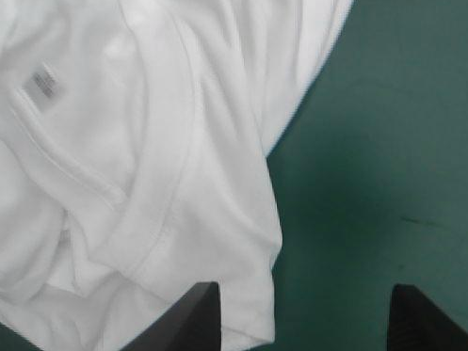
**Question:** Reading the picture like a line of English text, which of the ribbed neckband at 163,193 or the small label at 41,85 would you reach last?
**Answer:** the ribbed neckband

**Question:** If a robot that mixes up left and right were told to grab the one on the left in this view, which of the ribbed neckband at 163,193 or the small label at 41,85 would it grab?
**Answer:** the ribbed neckband

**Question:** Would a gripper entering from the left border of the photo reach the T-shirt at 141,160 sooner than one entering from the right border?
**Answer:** yes

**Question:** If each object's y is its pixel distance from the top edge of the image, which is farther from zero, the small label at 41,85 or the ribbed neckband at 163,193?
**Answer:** the ribbed neckband

